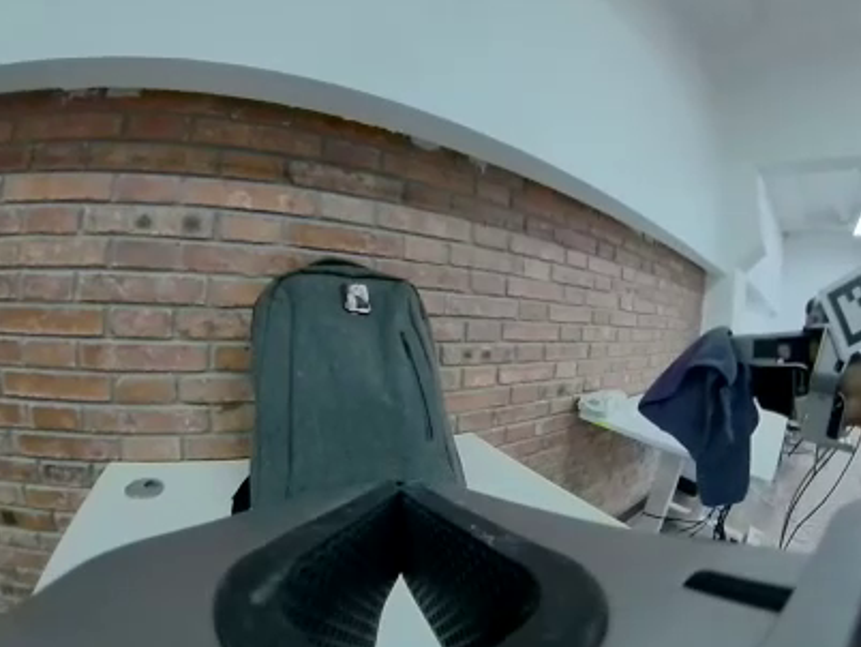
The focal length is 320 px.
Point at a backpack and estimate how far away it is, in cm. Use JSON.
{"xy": [343, 397], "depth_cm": 39.5}
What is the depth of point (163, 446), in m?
0.506
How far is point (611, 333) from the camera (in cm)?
102.0
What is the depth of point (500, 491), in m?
0.519
